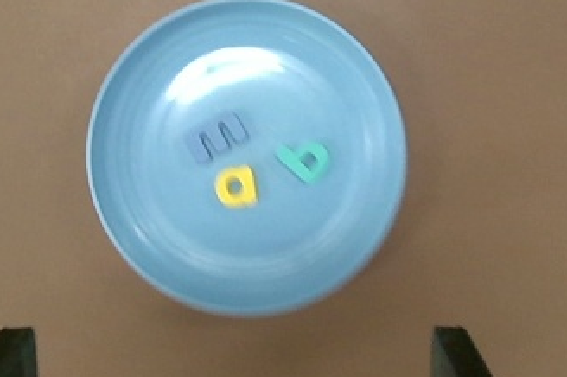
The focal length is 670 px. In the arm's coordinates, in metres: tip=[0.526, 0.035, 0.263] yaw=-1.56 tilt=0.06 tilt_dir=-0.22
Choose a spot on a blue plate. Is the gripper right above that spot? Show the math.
Blue plate: pixel (248, 149)
Where the gripper would land: (258, 173)
Error right in the image ≈ -0.006 m
Error up in the image ≈ 0.015 m
Image right, in the arm's axes = (cos(yaw), sin(yaw)) = (cos(-1.56), sin(-1.56)) = (0.011, -1.000)
Image up, in the arm's axes = (-sin(yaw), cos(yaw)) = (1.000, 0.011)
Move = error right × image right + error up × image up = -0.006 × (0.011, -1.000) + 0.015 × (1.000, 0.011) = (0.015, 0.006) m
Goal = tip + move = (0.526, 0.035) + (0.015, 0.006) = (0.541, 0.041) m
Distance to move = √(0.015² + 0.006²) = 0.016 m
Lined up (within 0.02 m)? 0.016 < 0.02, so yes
